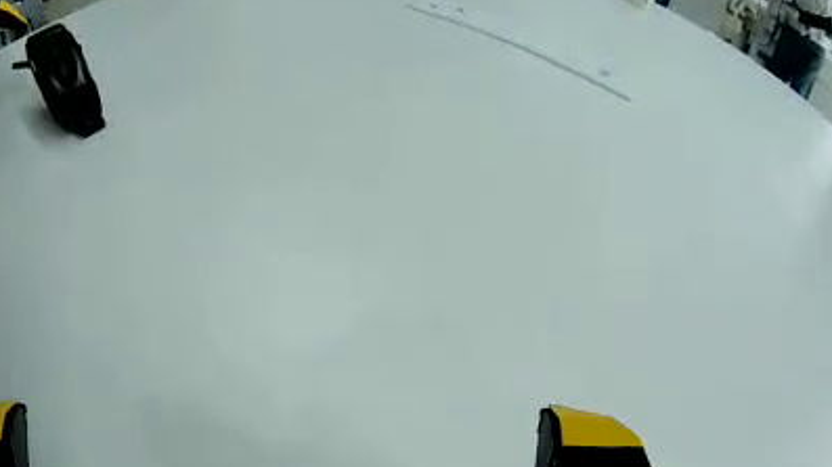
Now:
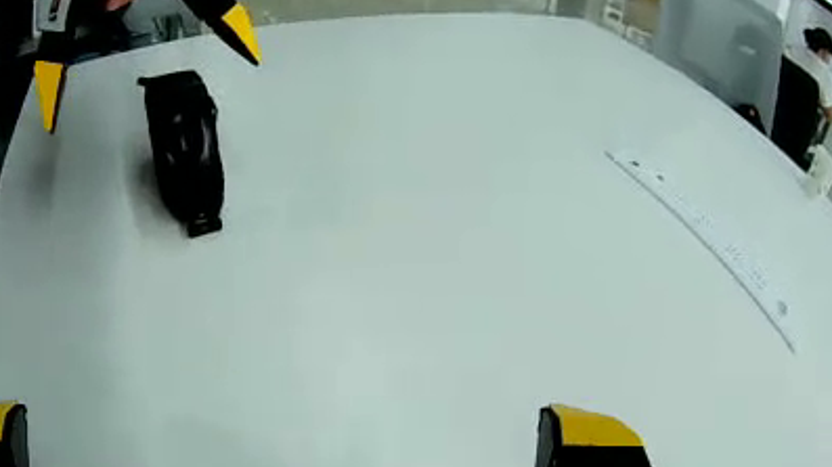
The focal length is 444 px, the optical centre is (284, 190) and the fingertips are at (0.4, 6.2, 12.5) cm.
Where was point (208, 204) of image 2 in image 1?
[91, 111]
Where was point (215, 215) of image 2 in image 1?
[98, 117]
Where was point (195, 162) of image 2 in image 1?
[75, 84]
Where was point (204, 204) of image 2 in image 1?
[88, 113]
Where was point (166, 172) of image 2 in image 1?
[55, 101]
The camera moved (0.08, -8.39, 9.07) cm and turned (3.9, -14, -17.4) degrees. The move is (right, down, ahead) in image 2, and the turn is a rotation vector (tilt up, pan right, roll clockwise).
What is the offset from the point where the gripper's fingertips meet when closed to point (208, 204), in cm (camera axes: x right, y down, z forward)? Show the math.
In image 1: (91, 111)
Lens distortion: too large to triangulate
Estimated depth ~ 29.9 cm
Right of the camera = (x - centre x) * depth / focal length = (208 - 284) * 29.9 / 444 = -5.1 cm
Down from the camera = (y - centre y) * depth / focal length = (204 - 190) * 29.9 / 444 = 0.9 cm
From the fingertips = (right, down, depth) - fingertips = (-5.1, 0.9, 29.9) - (0.4, 6.2, 12.5) = (-5.5, -5.3, 17.4) cm
Between the fingers? no
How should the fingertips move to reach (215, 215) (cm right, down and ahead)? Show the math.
In image 1: (98, 117)
Lens distortion: too large to triangulate
Estimated depth ~ 29.9 cm
Right of the camera = (x - centre x) * depth / focal length = (215 - 284) * 29.9 / 444 = -4.6 cm
Down from the camera = (y - centre y) * depth / focal length = (215 - 190) * 29.9 / 444 = 1.7 cm
From the fingertips = (right, down, depth) - fingertips = (-4.6, 1.7, 29.9) - (0.4, 6.2, 12.5) = (-5.0, -4.5, 17.4) cm
Between the fingers? no
